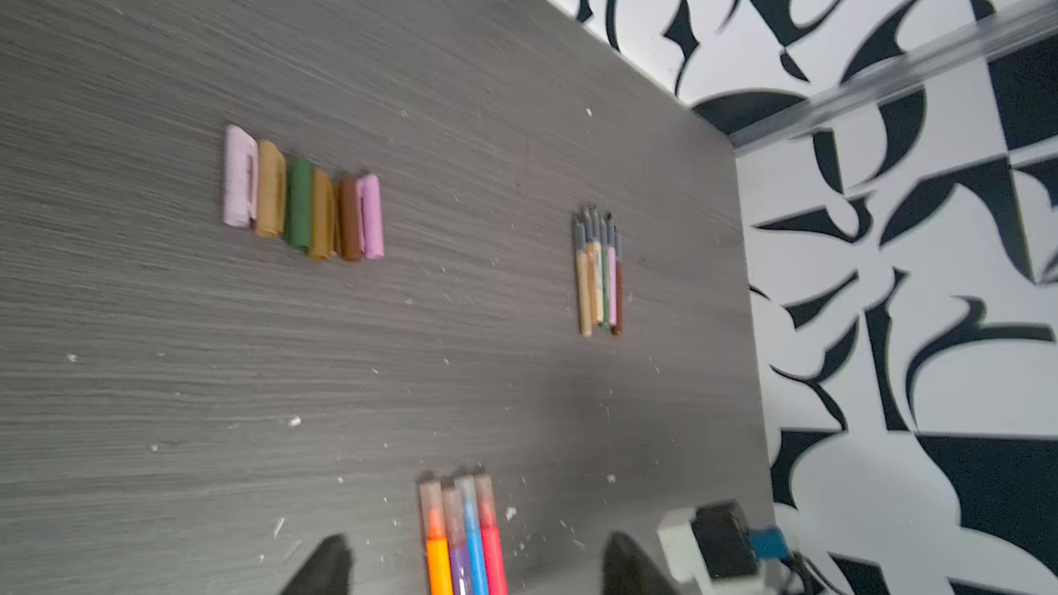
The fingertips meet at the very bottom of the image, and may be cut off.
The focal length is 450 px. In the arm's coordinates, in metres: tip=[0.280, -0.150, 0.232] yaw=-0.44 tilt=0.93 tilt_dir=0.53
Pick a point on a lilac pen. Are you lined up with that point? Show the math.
Lilac pen: at (463, 574)
Going straight down, the gripper lands at: (241, 483)
Error right in the image ≈ 0.151 m
Error up in the image ≈ -0.067 m
Image right, in the arm's axes = (cos(yaw), sin(yaw)) = (cos(-0.44), sin(-0.44)) = (0.905, -0.426)
Image up, in the arm's axes = (-sin(yaw), cos(yaw)) = (0.426, 0.905)
Move = error right * image right + error up * image up = 0.151 * (0.905, -0.426) + (-0.067) * (0.426, 0.905) = (0.108, -0.125) m
Target = tip + move = (0.280, -0.150) + (0.108, -0.125) = (0.388, -0.275) m
Length of the move = sqrt(0.108^2 + (-0.125)^2) = 0.165 m
Lined up (within 0.02 m)? 0.165 >= 0.02, so no
